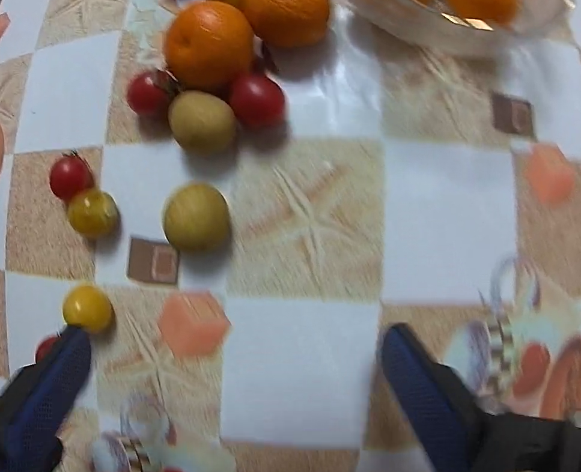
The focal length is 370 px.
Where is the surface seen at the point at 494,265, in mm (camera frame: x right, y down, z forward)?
(87, 13, 139)

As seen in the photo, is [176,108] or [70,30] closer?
[176,108]

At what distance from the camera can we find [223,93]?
0.455 feet

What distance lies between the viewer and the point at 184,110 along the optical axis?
12.9 centimetres

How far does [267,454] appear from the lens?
14.2 cm

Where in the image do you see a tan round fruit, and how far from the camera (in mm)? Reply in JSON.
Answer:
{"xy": [202, 119], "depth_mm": 128}

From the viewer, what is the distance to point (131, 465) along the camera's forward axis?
14.6 centimetres

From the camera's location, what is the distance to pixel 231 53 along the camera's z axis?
0.408 feet

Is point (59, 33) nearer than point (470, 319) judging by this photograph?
No

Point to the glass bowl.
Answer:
[539, 15]

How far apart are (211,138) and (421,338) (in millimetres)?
114

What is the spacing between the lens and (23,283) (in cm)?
15.4

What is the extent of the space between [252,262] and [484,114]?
0.121 m

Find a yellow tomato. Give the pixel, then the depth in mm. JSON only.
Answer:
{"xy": [88, 308], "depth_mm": 134}

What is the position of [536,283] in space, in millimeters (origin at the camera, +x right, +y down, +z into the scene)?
(111, 21, 137)

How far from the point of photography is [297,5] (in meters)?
0.122

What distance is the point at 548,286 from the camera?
5.37 inches

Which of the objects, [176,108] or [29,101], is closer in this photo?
[176,108]

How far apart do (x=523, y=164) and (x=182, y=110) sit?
0.147 metres

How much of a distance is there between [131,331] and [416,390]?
11.9 cm
